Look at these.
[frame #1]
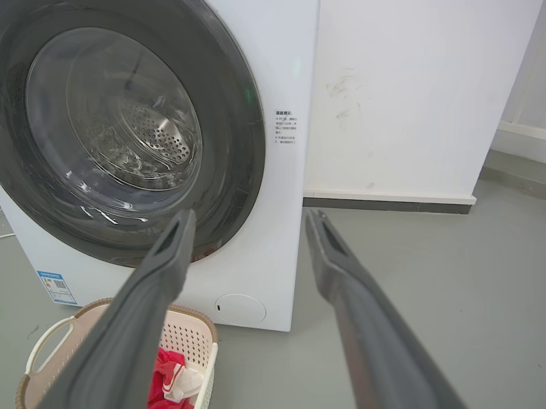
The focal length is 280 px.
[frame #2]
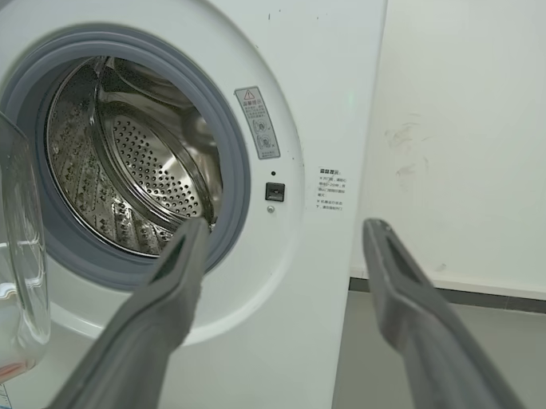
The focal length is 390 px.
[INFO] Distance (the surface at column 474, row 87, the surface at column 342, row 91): 67.9 cm
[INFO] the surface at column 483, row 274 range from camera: 106.5 cm
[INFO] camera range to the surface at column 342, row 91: 40.0 cm
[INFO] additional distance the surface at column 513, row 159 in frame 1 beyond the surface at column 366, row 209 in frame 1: 28.3 cm
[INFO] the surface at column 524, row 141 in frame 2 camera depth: 94.3 cm
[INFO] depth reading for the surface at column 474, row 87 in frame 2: 92.3 cm
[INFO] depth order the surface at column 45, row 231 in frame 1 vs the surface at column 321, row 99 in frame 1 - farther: The surface at column 321, row 99 in frame 1
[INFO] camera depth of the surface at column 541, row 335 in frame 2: 99.6 cm
